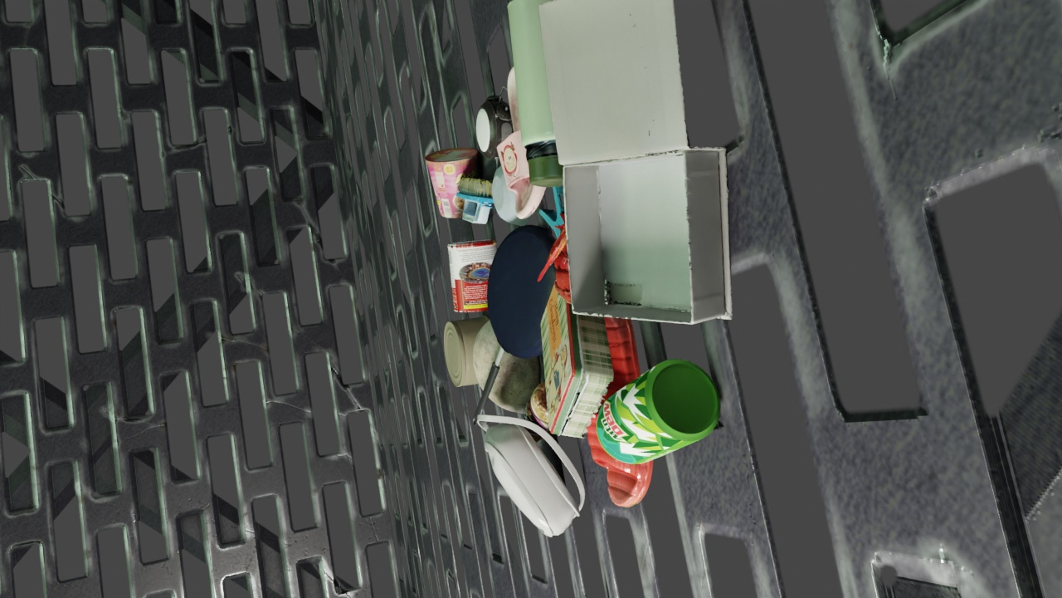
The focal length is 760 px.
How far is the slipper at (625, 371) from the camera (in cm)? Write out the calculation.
Opposite edges: (603, 318), (628, 507)
Physical span parallel to the image plane ≈ 23.2 cm
Span in pixels = √((628 - 603)² + (507 - 318)²) = 191 px
Distance from the camera = focal length · physical span / span in pixels = 760 · 23.2 / 191 = 92.3 cm
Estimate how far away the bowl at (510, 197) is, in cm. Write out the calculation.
Opposite edges: (496, 168), (520, 225)
Physical span parallel to the image plane ≈ 9.6 cm
Span in pixels = √((520 - 496)² + (225 - 168)²) = 62 px
Distance from the camera = focal length · physical span / span in pixels = 760 · 9.6 / 62 = 117.7 cm
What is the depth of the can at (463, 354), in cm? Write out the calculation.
Opposite edges: (469, 318), (456, 387)
Physical span parallel to the image plane ≈ 13.1 cm
Span in pixels = √((469 - 456)² + (387 - 318)²) = 70 px
Distance from the camera = focal length · physical span / span in pixels = 760 · 13.1 / 70 = 142.2 cm
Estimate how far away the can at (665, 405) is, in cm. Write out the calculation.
Opposite edges: (597, 437), (714, 385)
Physical span parallel to the image plane ≈ 13.5 cm
Span in pixels = √((714 - 597)² + (437 - 385)²) = 128 px
Distance from the camera = focal length · physical span / span in pixels = 760 · 13.5 / 128 = 80.2 cm
